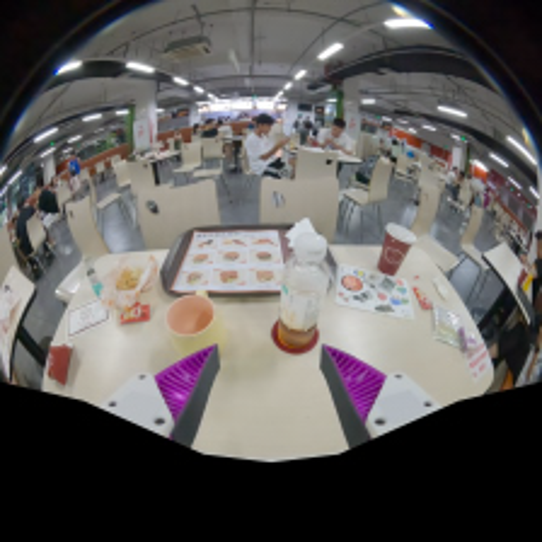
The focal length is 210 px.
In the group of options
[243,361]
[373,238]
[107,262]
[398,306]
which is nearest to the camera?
[243,361]

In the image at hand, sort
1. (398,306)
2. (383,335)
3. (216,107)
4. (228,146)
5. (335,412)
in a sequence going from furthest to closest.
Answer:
1. (216,107)
2. (228,146)
3. (398,306)
4. (383,335)
5. (335,412)

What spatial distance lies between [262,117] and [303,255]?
2521mm

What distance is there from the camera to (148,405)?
0.217 feet

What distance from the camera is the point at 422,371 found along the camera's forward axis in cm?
30.8

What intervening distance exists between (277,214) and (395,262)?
49.5 centimetres

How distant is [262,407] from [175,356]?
0.602ft

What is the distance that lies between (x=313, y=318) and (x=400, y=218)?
347.3cm

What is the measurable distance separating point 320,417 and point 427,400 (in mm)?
269

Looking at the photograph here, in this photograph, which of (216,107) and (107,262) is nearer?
(107,262)

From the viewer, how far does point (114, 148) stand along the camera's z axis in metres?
4.398

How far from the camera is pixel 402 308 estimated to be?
0.443 metres

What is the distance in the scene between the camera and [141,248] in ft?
6.750

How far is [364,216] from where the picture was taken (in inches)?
112.69

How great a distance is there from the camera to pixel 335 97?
5.185 meters

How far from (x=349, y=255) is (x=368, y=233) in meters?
2.172

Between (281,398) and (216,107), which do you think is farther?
(216,107)

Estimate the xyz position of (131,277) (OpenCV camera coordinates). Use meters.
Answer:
(-0.349, 0.017, 0.447)

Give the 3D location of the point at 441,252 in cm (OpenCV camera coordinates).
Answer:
(130.4, -13.4, 121.6)

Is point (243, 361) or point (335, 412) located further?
point (243, 361)

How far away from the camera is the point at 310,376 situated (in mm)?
327

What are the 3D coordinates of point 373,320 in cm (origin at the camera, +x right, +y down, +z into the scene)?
(22.5, 11.0, 41.8)

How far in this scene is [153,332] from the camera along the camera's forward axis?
0.377 metres
